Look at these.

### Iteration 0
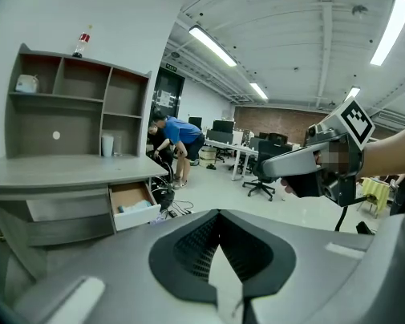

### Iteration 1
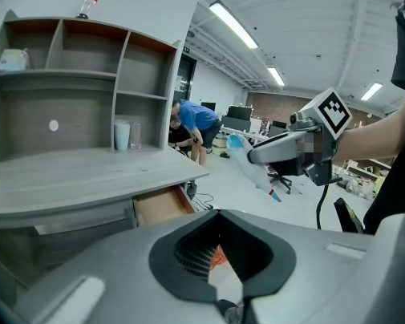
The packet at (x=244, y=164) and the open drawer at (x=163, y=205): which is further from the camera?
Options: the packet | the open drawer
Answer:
the open drawer
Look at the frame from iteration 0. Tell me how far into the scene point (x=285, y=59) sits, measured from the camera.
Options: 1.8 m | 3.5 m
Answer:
1.8 m
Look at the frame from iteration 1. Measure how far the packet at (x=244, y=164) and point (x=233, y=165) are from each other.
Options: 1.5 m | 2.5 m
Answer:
2.5 m
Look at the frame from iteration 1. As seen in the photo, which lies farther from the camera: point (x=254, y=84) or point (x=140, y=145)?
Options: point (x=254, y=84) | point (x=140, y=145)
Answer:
point (x=254, y=84)
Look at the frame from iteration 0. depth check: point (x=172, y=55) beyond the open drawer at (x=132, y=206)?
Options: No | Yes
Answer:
Yes
